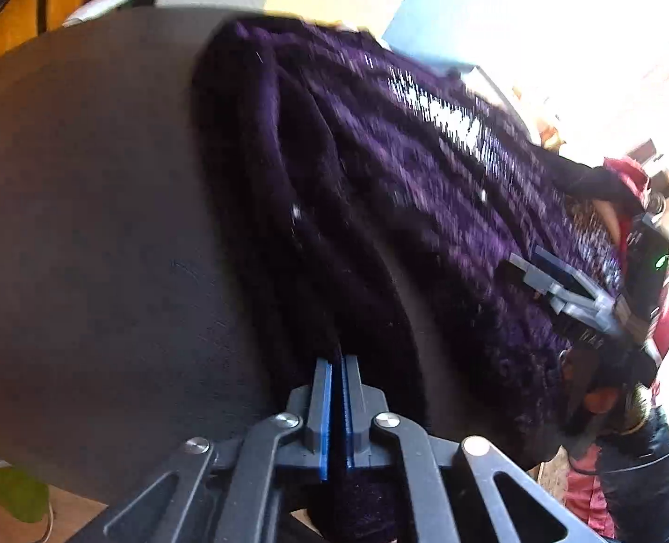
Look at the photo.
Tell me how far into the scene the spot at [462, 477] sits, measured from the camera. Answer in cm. About 5.3 cm.
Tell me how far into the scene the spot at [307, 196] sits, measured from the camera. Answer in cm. About 13.7 cm.
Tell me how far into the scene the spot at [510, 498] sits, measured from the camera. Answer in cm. About 4.2 cm.
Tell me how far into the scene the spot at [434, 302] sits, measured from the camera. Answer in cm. About 16.1 cm.
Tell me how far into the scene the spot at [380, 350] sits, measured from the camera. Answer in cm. About 11.8 cm.
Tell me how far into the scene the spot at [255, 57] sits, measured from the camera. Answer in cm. About 14.9 cm.
